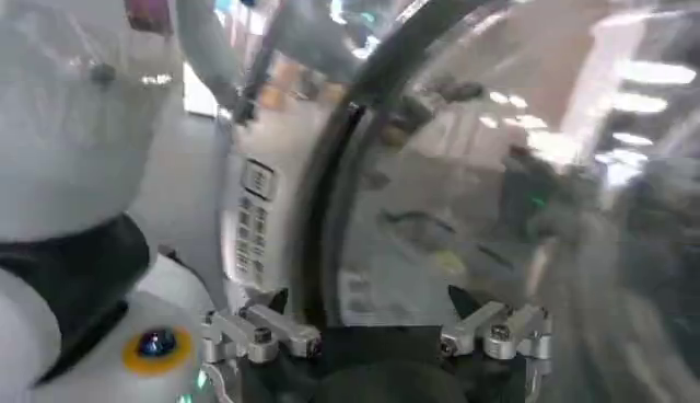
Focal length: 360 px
**Question:** Camera-to-point at <386, 376> range? Measure in mm. No need to be exact. Say it as you would aloud.
**Answer:** one hundred twenty-three millimetres

